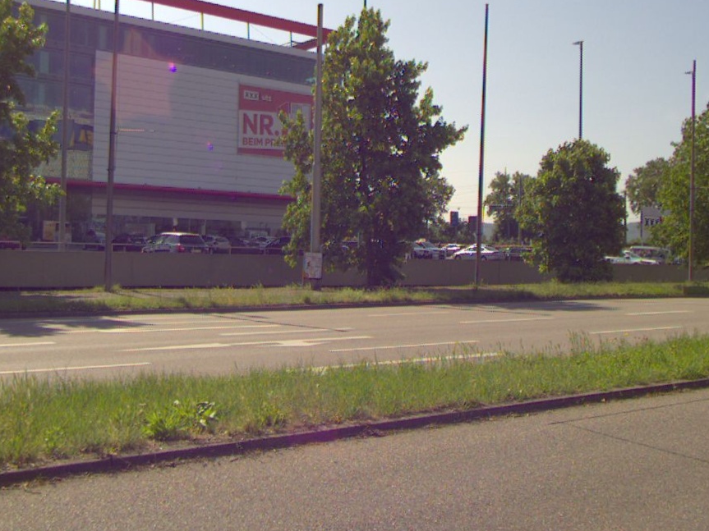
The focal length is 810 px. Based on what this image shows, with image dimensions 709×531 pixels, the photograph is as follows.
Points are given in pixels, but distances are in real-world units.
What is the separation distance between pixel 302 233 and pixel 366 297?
7.79m

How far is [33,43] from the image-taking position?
21.6m

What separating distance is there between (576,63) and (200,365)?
45625 mm

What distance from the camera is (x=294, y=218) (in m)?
33.9

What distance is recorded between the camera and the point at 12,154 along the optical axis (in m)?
21.6

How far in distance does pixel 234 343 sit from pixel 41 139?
12.8 m

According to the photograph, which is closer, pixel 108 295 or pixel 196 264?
pixel 108 295

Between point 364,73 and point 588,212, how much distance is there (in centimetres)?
1508

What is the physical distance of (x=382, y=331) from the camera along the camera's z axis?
13.9 meters

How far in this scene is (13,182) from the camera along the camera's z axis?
23149 mm

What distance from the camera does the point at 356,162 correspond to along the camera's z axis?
34.7 m

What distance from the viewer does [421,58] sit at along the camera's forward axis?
102 feet

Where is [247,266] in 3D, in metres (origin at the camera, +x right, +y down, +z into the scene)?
(-4.66, 0.04, 34.68)

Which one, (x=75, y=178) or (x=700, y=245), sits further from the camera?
(x=75, y=178)

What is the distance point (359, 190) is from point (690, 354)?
68.9ft

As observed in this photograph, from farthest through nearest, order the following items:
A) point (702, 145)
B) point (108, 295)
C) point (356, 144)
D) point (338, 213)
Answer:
point (702, 145) > point (356, 144) > point (338, 213) > point (108, 295)

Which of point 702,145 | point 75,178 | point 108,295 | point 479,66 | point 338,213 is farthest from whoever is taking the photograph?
point 75,178

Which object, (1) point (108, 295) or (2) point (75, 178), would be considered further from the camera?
(2) point (75, 178)

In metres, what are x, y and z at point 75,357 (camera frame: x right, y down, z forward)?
(-3.48, 1.11, 9.77)

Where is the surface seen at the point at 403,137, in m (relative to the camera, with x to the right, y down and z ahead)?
(1.88, -4.83, 31.97)

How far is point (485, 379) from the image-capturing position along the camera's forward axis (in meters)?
7.46

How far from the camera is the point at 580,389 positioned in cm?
777

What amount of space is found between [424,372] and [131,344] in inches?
212
